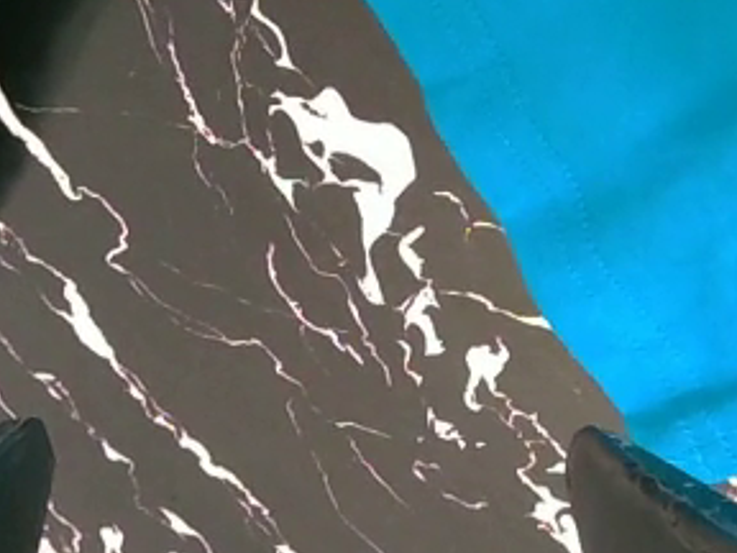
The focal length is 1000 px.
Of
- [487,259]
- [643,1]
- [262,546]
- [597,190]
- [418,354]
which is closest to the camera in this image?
[643,1]

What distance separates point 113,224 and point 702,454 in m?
0.17

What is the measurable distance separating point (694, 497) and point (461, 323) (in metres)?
0.14

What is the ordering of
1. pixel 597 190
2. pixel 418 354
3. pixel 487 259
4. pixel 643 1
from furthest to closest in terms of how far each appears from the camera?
pixel 418 354
pixel 487 259
pixel 597 190
pixel 643 1

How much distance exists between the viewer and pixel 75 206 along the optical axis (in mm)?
296

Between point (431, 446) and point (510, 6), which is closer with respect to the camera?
point (510, 6)

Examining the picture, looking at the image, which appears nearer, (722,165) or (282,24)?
(722,165)

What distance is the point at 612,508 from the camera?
0.431 ft

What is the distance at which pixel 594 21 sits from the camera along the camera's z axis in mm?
200

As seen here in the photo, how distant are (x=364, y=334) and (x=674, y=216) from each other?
90mm

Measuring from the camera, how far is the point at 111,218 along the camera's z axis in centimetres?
29.2

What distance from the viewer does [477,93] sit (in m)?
0.22

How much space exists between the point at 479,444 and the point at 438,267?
5.2cm

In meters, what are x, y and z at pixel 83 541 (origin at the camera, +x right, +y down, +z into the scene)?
(-0.112, 0.104, 0.383)

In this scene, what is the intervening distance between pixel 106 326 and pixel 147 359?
0.02m

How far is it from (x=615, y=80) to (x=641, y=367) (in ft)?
0.22

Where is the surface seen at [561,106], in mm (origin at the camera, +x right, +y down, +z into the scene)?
(40, -35, 211)

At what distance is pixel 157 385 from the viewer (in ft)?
1.04

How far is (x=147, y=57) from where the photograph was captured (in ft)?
0.84

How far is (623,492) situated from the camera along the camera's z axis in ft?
0.42

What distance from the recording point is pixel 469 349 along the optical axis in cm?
25.3

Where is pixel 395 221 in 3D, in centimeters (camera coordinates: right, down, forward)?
(0.6, -1.3, 24.6)

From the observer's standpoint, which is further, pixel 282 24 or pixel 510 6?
pixel 282 24
